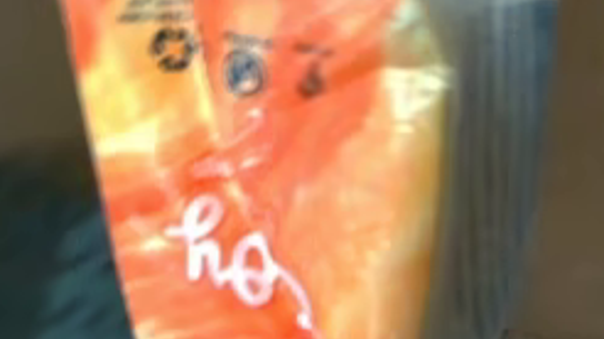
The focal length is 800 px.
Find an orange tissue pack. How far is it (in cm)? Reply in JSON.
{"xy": [313, 72], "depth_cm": 7.4}
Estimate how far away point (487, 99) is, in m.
0.077
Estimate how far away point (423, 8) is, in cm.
7.0
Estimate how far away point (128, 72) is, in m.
0.086
